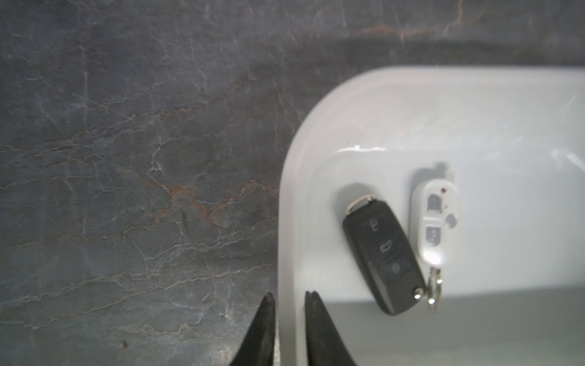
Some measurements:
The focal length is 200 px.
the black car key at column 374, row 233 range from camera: 0.127 metres
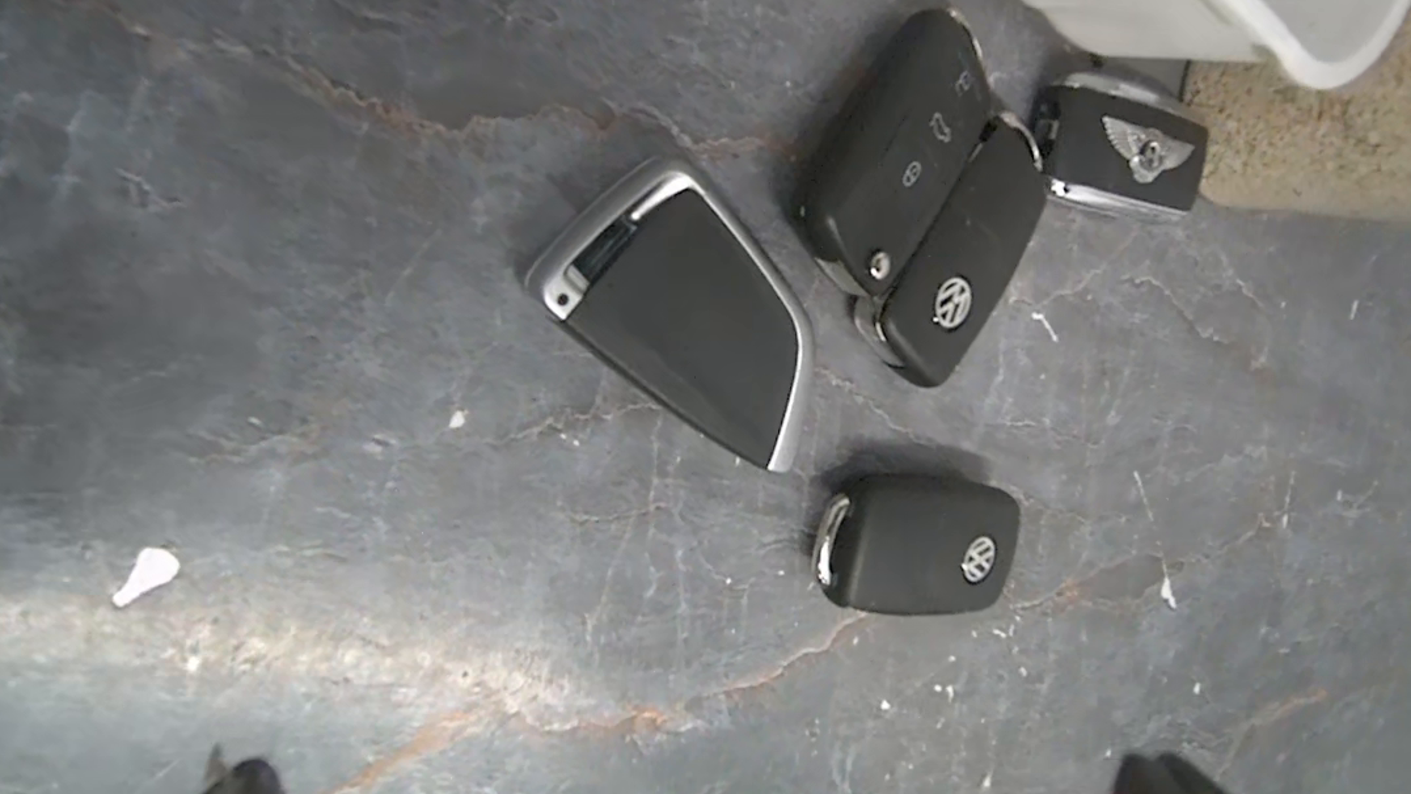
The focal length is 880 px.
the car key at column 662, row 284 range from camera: 0.177 metres
